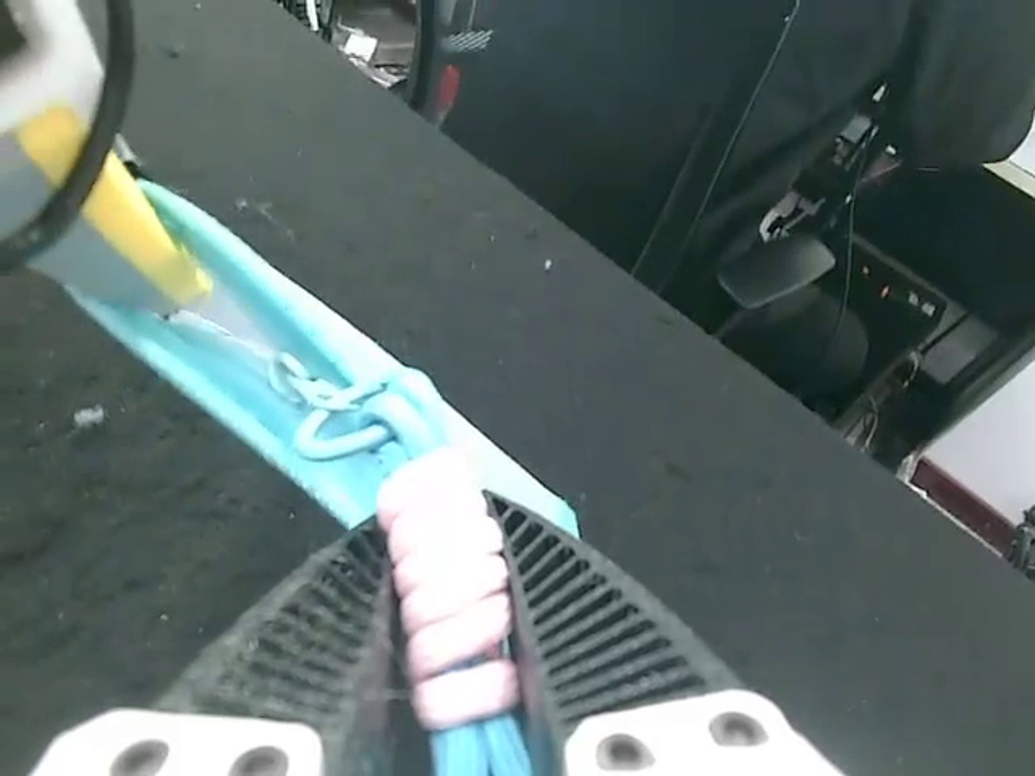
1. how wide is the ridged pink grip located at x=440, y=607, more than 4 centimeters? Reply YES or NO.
NO
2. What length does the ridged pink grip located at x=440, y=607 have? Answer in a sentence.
Taking its longest dimension, the ridged pink grip located at x=440, y=607 measures about 4.0 centimeters.
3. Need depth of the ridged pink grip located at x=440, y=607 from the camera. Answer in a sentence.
The image puts the ridged pink grip located at x=440, y=607 at a depth of 10.9 centimeters.
